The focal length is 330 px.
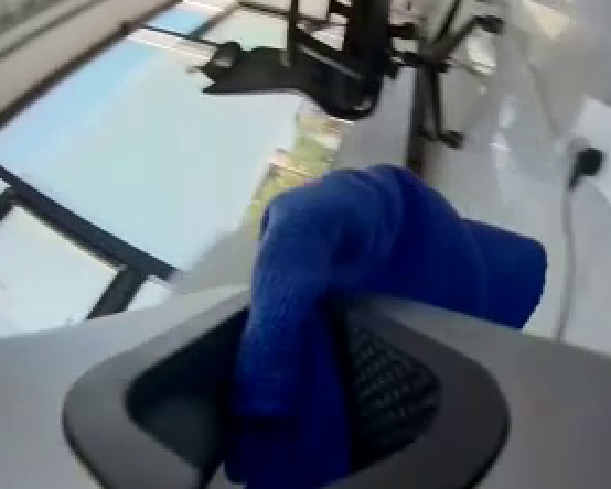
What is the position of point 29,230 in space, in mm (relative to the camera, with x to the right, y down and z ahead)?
(-1331, 24, 1386)

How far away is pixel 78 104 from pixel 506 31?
2414 mm

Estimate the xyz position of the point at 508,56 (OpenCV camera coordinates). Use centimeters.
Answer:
(55.1, -45.6, 70.5)

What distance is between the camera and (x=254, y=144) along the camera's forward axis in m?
1.852

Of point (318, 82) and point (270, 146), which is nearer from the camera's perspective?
point (318, 82)

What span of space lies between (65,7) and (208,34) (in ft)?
3.855

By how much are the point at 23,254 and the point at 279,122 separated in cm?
156.9

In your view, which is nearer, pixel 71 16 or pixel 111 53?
pixel 71 16

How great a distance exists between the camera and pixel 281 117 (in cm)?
198.7

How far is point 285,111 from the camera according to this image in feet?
6.609

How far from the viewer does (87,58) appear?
6.639ft

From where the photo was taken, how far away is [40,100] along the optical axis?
179.5 cm

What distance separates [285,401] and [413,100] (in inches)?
73.63

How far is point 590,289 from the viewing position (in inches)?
14.39

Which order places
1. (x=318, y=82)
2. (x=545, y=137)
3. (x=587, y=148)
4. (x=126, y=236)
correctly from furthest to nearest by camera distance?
(x=126, y=236)
(x=318, y=82)
(x=545, y=137)
(x=587, y=148)

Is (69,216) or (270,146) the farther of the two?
(270,146)

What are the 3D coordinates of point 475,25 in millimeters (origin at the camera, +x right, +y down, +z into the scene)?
(512, -597, 762)

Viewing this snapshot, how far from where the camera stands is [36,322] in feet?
3.997

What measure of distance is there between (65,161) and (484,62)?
209.0 cm

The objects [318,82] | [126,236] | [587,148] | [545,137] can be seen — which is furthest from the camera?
[126,236]

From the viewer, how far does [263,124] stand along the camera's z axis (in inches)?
76.25

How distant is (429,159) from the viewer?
55.13 inches

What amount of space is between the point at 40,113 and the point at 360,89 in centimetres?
210.9
